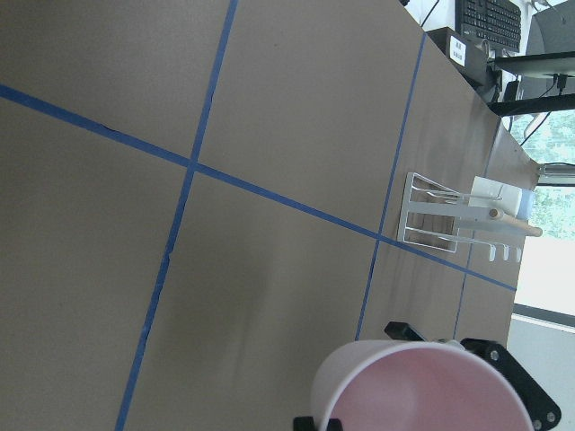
How far does the camera sit from the point at (190, 260), in millimeters?
476 mm
camera to the point at (211, 78) distance pls
Measure in millimeters.
475 mm
does the point at (310, 303) sit closer to the lens than the point at (217, 319) does
True or false?
false
Which of the point at (268, 359) and the point at (35, 206) is the camera farther from?
the point at (268, 359)
